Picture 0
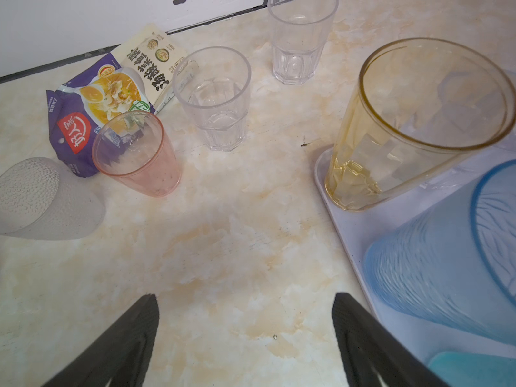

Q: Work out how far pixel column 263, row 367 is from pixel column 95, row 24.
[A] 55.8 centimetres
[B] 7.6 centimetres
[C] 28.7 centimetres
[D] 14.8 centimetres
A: A
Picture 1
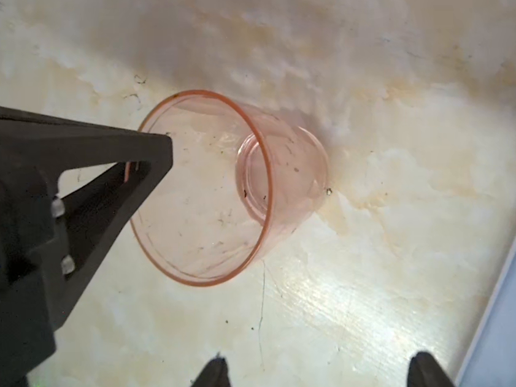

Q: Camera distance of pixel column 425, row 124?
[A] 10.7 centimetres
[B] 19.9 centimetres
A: B
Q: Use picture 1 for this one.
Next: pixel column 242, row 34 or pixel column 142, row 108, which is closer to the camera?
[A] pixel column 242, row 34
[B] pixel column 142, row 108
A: A
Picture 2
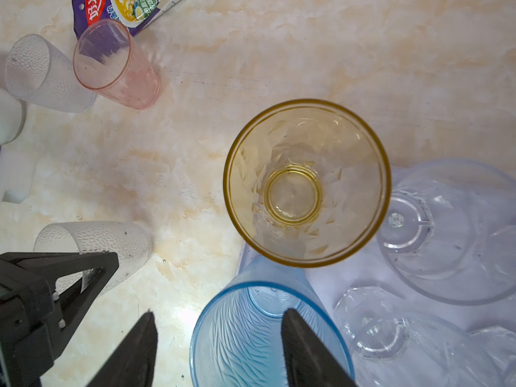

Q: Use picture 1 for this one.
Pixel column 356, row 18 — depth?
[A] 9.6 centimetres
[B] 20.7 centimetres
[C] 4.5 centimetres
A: B
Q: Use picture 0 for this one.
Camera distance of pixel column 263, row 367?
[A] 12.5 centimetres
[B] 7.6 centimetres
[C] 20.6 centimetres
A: C
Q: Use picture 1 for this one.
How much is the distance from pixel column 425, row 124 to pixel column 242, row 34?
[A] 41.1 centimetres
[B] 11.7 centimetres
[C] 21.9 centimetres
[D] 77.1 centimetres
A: B
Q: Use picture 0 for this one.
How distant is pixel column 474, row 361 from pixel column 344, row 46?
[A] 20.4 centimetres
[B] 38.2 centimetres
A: B
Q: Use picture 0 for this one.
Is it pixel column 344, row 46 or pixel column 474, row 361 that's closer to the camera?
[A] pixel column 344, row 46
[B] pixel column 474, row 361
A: B
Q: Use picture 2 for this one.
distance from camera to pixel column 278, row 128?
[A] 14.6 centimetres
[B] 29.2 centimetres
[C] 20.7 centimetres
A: A
